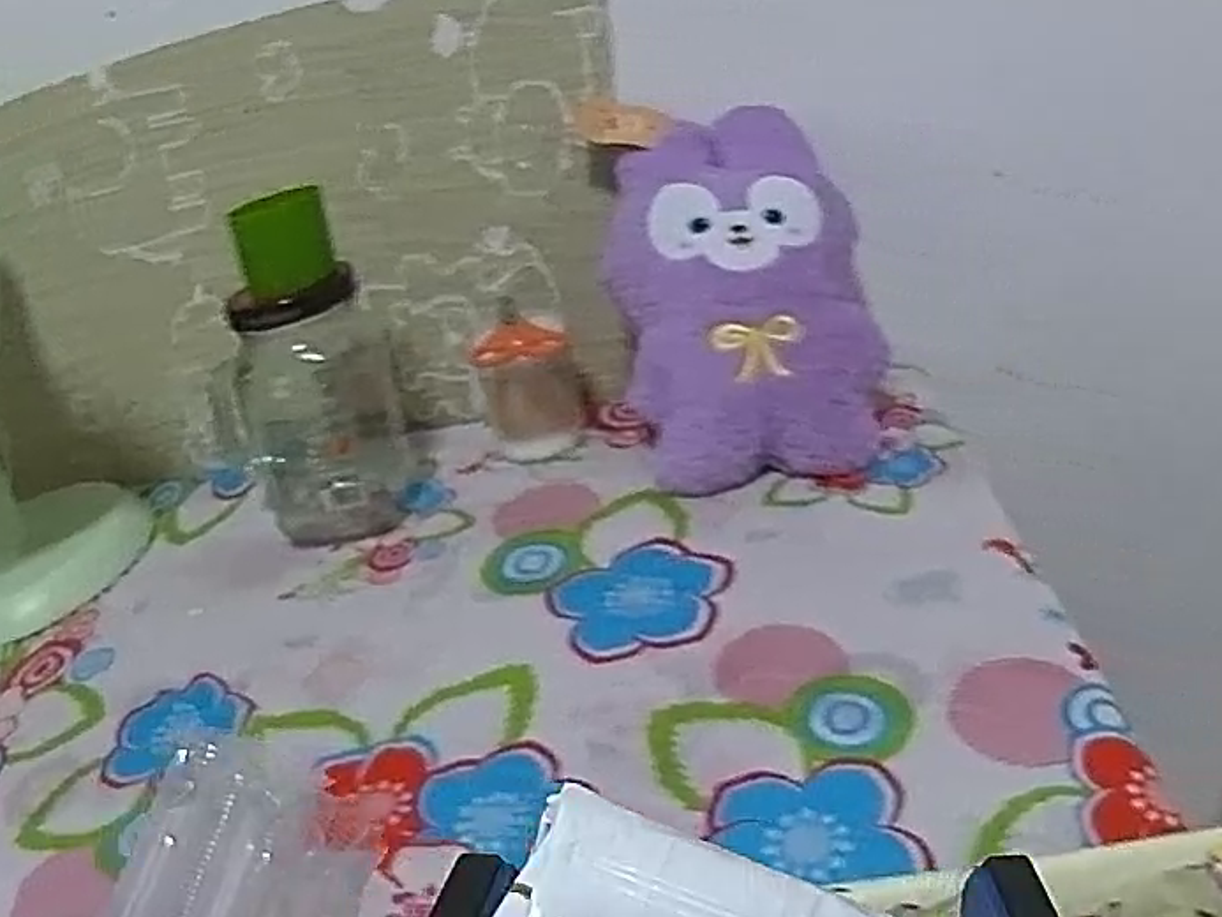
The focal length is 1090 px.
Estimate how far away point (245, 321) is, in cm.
49.0
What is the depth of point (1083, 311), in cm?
68.9
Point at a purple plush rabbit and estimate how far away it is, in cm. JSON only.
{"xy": [736, 247], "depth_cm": 54.1}
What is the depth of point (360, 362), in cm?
53.0
